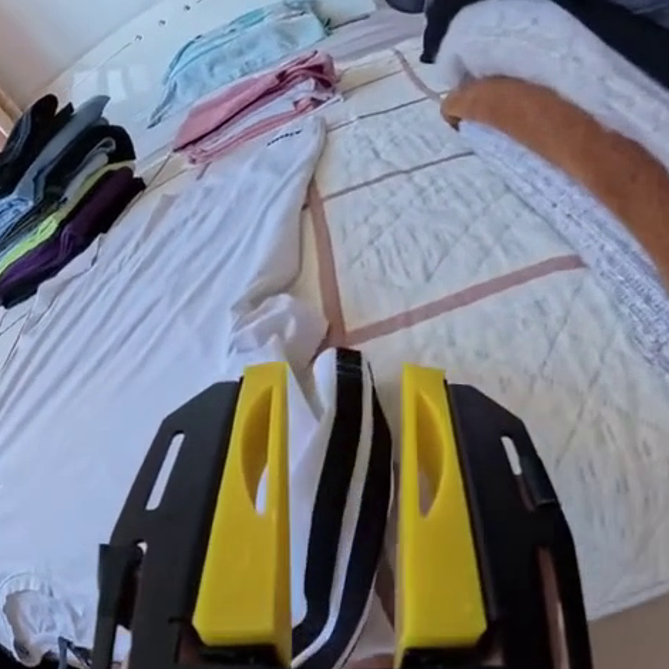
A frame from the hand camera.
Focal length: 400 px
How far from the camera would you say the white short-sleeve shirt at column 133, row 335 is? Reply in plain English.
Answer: Maybe 37.6 cm.
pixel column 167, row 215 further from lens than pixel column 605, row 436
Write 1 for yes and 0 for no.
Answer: 1
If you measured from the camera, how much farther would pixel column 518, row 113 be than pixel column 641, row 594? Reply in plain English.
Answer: That's about 8.0 cm.
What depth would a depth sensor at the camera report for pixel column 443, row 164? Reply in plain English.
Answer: I'd estimate 37.1 cm.
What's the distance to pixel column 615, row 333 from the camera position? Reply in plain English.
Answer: 18.1 cm from the camera.
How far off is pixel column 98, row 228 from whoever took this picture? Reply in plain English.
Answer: It's roughly 71.2 cm from the lens.
